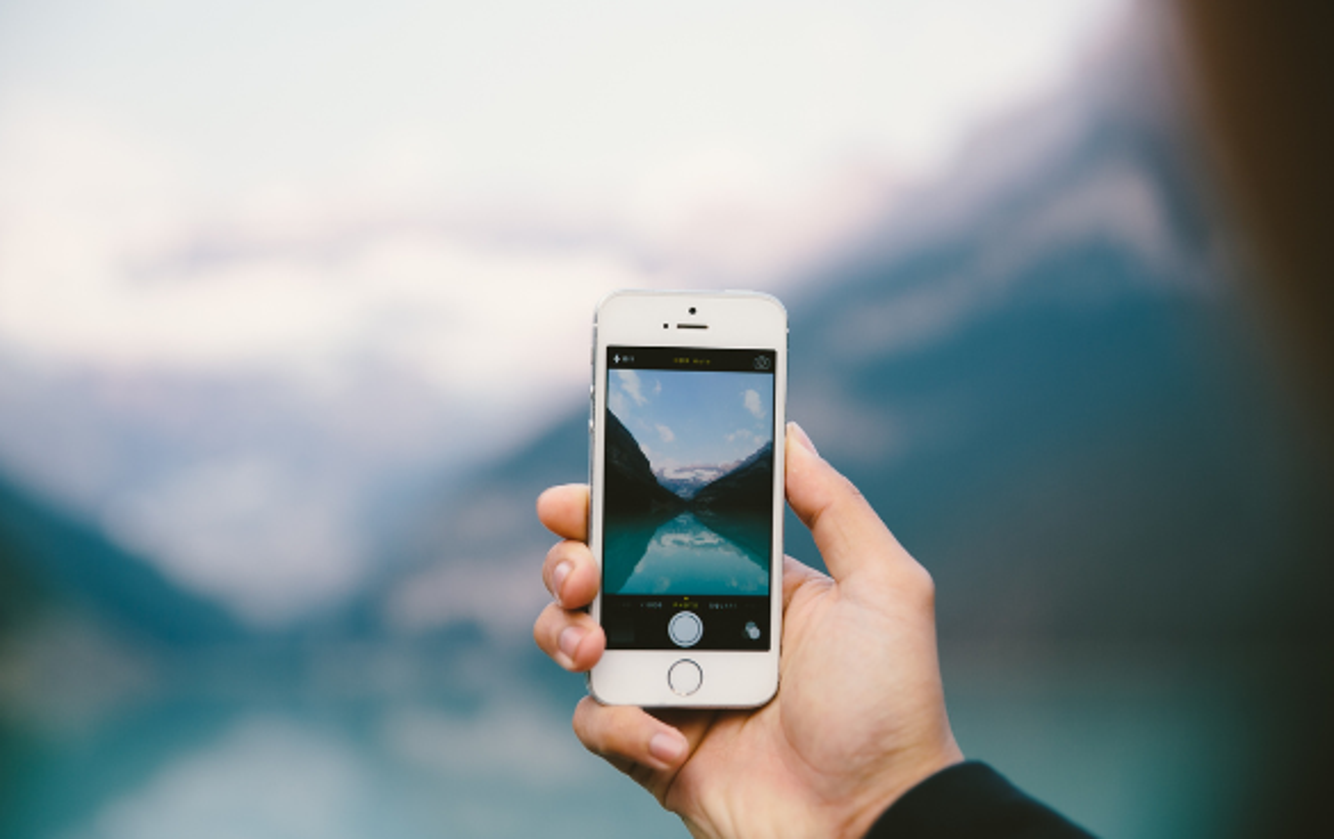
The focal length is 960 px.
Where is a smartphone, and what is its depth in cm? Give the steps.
Position in the image: (689, 498)
Endpoints: (685, 703), (689, 292)
Span in the image = sqrt((689 - 685)^2 + (703 - 292)^2) = 411 px
Physical span ≈ 12.3 cm
Distance = focal length * physical span / span in the image = 960 * 12.3 / 411 = 28.7 cm
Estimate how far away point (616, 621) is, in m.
0.281
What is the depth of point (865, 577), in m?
0.268
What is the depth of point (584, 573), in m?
0.273
